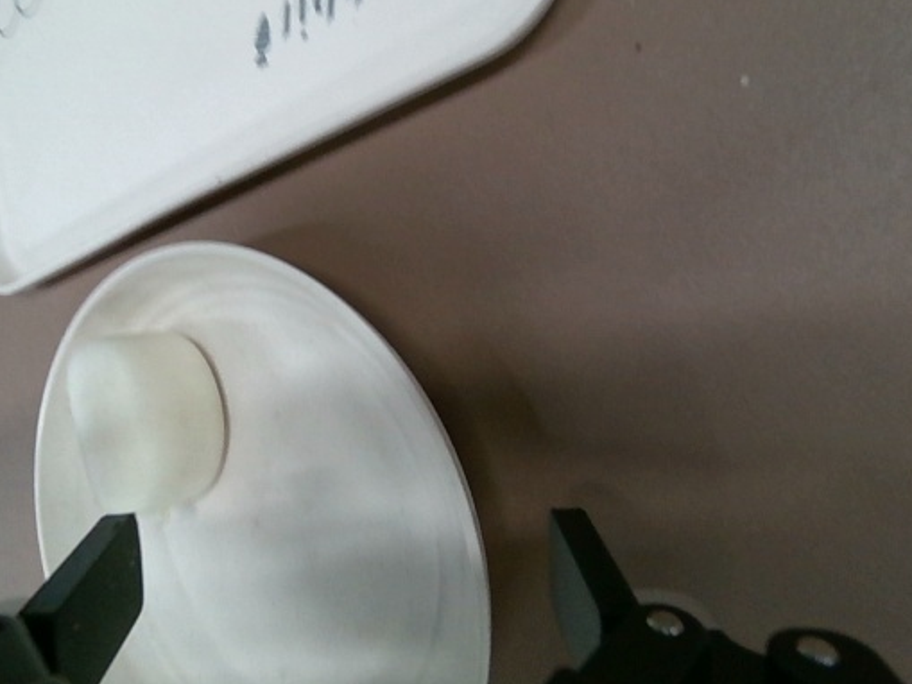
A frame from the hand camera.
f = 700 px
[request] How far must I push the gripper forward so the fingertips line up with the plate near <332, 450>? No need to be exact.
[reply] About 2 in
